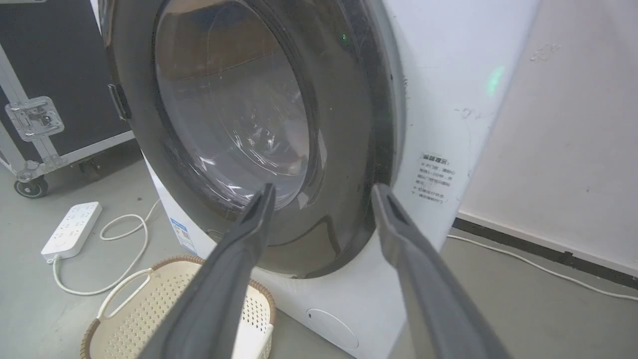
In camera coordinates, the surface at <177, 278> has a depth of 53.7 centimetres.
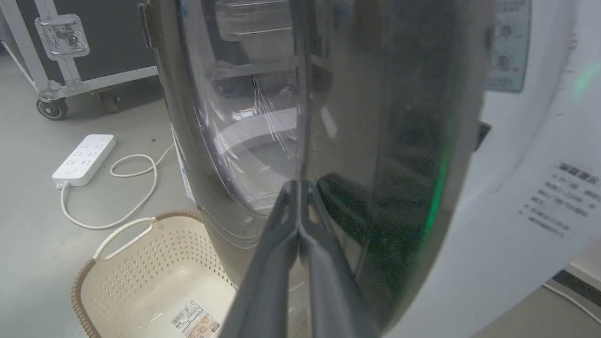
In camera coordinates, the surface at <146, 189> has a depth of 76.0 centimetres.
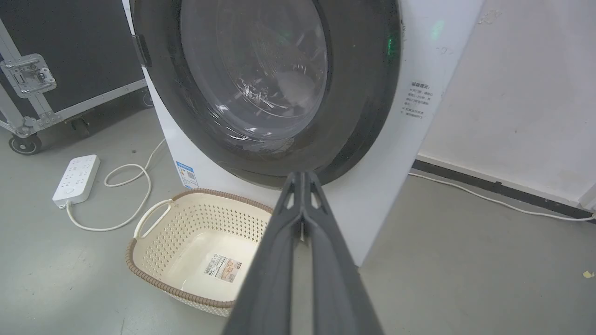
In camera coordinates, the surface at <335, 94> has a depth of 31.1 centimetres.
